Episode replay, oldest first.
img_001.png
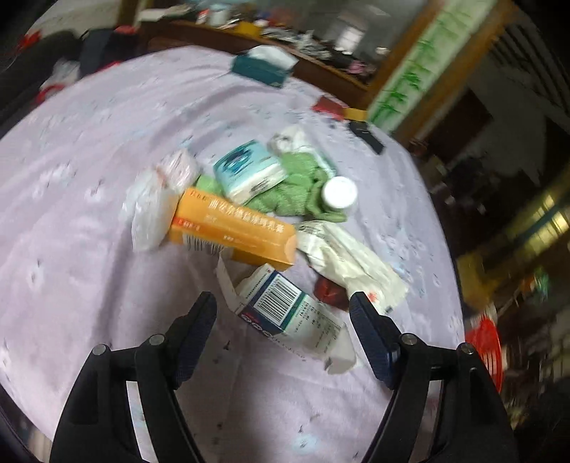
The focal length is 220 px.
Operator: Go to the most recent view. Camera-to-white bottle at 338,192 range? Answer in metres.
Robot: 0.187 metres
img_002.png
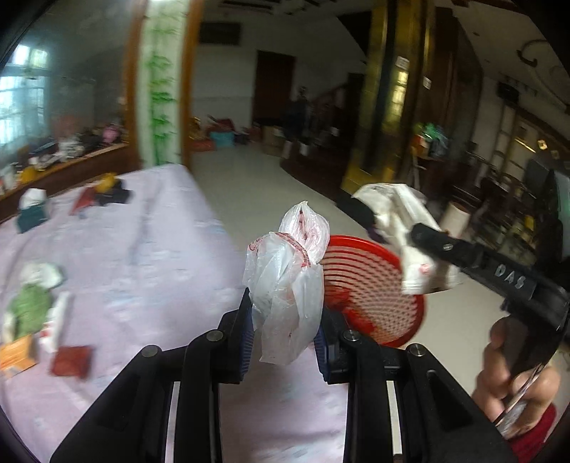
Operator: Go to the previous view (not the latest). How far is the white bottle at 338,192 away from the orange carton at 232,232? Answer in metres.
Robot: 0.097 metres
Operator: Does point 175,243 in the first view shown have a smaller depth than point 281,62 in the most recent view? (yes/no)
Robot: yes
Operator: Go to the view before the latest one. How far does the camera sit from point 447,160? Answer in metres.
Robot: 3.401 metres
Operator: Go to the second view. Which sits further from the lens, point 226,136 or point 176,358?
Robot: point 226,136
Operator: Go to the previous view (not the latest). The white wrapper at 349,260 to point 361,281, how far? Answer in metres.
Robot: 0.023 metres
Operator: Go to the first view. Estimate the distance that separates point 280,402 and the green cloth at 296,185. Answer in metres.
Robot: 0.188 metres
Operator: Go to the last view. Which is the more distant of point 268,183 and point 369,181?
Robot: point 268,183
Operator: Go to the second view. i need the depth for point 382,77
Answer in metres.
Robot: 1.304 metres
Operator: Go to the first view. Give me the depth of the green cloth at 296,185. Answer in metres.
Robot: 0.202 metres
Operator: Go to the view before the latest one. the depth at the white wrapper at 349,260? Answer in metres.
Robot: 0.184 metres
